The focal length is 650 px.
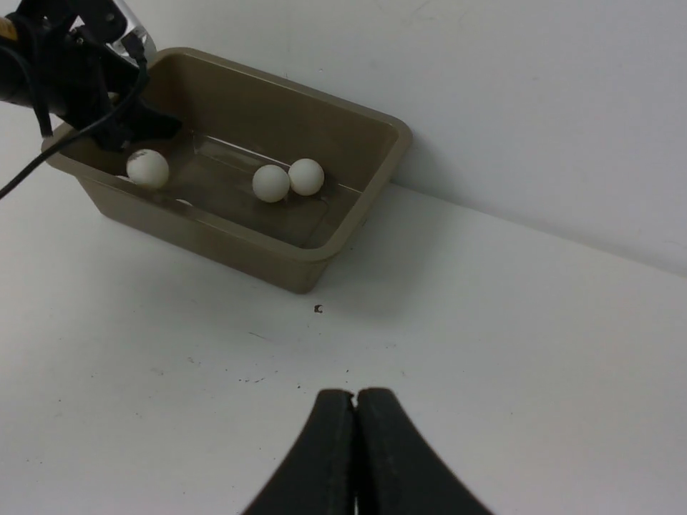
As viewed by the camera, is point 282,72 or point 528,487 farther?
point 282,72

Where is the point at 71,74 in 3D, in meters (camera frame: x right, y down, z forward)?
(-0.199, -0.134, 0.477)

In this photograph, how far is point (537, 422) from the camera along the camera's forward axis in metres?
0.555

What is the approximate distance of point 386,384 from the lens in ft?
1.857

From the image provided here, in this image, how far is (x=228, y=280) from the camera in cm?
62.8

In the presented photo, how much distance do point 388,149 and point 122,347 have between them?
32.5cm

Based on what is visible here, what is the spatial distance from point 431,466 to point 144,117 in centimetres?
51.6

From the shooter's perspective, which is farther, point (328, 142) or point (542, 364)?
point (328, 142)

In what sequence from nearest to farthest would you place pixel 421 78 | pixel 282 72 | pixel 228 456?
pixel 228 456 < pixel 421 78 < pixel 282 72

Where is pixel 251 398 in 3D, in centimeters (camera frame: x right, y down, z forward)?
(-7.8, 11.9, 54.5)

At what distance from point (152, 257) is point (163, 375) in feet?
0.455

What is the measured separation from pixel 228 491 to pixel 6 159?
462 mm

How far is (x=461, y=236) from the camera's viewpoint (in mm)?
696

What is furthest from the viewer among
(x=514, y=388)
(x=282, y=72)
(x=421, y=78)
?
(x=282, y=72)

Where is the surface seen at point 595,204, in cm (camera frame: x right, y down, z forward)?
(25.8, -5.4, 67.2)

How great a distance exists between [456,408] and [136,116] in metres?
0.365

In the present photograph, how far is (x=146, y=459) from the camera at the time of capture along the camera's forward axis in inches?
19.80

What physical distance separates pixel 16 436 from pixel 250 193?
335 millimetres

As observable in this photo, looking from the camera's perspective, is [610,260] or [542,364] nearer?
[542,364]

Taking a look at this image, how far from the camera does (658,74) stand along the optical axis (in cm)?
55.9

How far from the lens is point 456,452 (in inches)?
20.86

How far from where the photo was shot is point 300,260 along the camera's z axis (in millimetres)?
534

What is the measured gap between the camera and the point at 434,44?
0.619 metres
